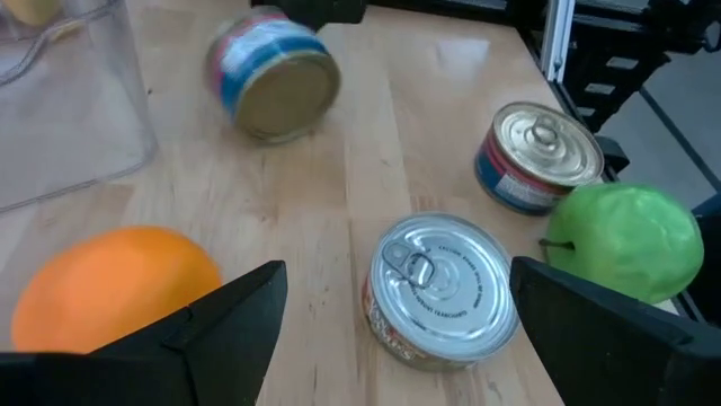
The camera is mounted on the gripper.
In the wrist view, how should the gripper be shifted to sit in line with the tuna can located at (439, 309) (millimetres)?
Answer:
Right by 29 mm, down by 58 mm
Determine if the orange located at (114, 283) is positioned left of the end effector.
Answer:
Yes
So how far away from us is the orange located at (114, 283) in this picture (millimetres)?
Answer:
~135 mm
